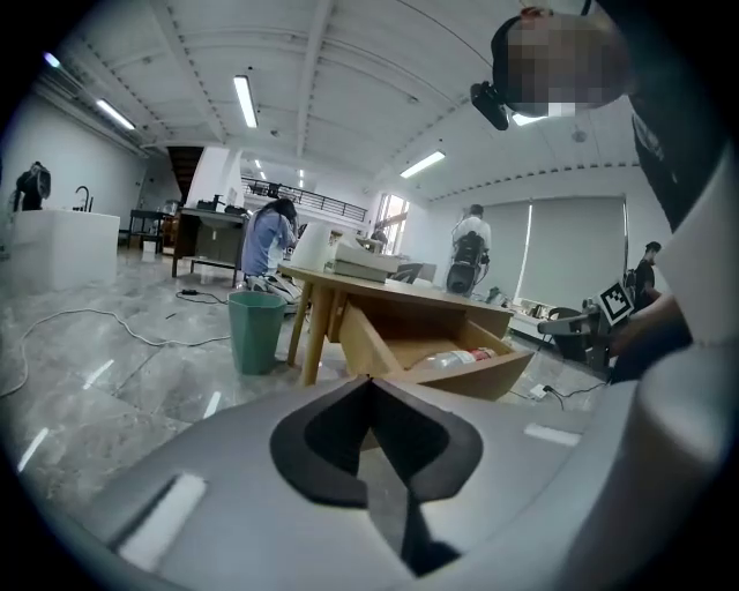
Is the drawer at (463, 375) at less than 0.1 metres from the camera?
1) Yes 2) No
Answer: 2
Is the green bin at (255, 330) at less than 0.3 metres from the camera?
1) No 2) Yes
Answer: 1
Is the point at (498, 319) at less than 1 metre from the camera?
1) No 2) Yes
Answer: 2
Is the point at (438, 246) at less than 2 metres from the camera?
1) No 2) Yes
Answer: 1
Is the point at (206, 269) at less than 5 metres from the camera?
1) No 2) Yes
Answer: 2
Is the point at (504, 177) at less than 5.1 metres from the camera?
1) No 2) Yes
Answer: 2
